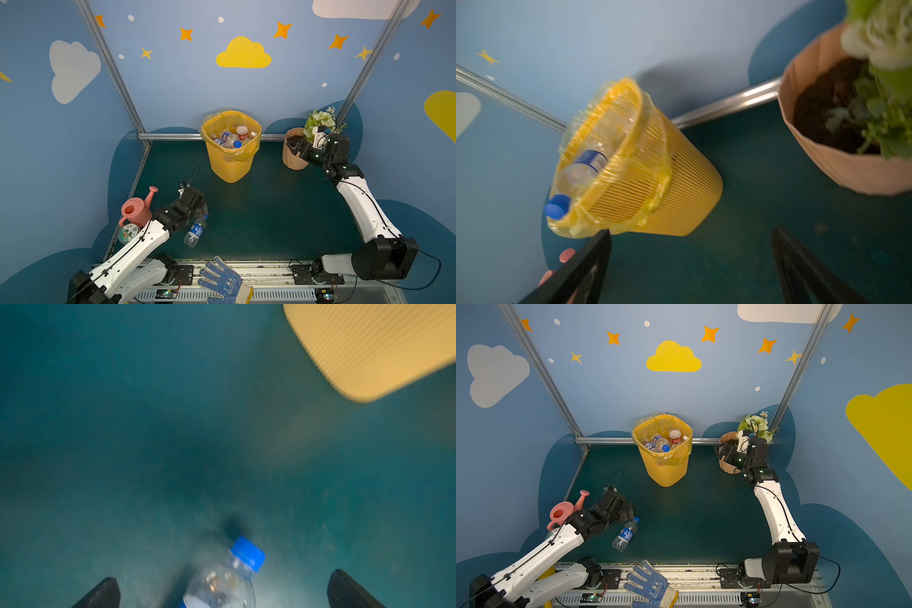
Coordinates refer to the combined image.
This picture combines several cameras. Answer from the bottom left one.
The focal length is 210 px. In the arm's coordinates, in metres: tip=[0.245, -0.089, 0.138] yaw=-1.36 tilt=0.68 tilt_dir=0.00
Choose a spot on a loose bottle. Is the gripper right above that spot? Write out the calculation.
Loose bottle: pixel (220, 597)
Going straight down, the gripper lands at: (197, 542)
Gap right in the picture ≈ 0.014 m
Gap up in the picture ≈ -0.034 m
Picture right, in the arm's axes = (cos(yaw), sin(yaw)) = (cos(-1.36), sin(-1.36)) = (0.209, -0.978)
Picture up, in the arm's axes = (-sin(yaw), cos(yaw)) = (0.978, 0.209)
Move = gap right × picture right + gap up × picture up = 0.014 × (0.209, -0.978) + (-0.034) × (0.978, 0.209) = (-0.030, -0.021) m
Goal = tip + move = (0.245, -0.089) + (-0.030, -0.021) = (0.215, -0.110) m
Length of the move = √((-0.030)² + (-0.021)²) = 0.037 m
Lined up (within 0.02 m)? 0.037 ≥ 0.02, so no
